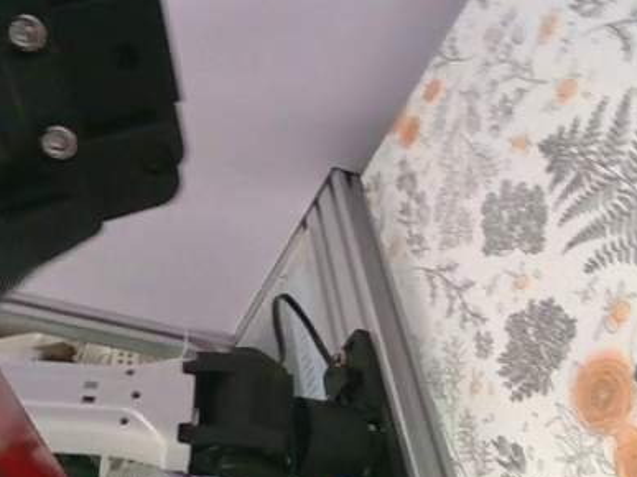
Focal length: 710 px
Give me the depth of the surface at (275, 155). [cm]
Approximately 72.2 cm
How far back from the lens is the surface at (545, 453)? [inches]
Approximately 15.0 in
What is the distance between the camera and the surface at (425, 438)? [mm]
Approximately 479 mm
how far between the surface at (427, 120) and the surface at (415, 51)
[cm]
Approximately 10.2 cm
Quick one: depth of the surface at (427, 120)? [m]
Approximately 0.598 m
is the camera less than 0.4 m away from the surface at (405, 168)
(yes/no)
No
